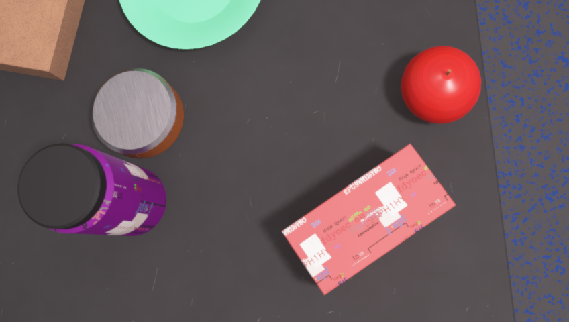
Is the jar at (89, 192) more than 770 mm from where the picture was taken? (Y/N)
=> N
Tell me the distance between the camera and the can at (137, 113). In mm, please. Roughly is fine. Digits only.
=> 522
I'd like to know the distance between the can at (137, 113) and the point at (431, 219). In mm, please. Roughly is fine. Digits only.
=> 286
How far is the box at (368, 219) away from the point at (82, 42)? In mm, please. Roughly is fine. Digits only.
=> 353
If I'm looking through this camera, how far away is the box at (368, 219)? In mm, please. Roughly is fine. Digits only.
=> 450
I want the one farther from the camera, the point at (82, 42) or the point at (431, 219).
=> point at (82, 42)
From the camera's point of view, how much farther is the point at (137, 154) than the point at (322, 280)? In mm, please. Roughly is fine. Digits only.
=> 78
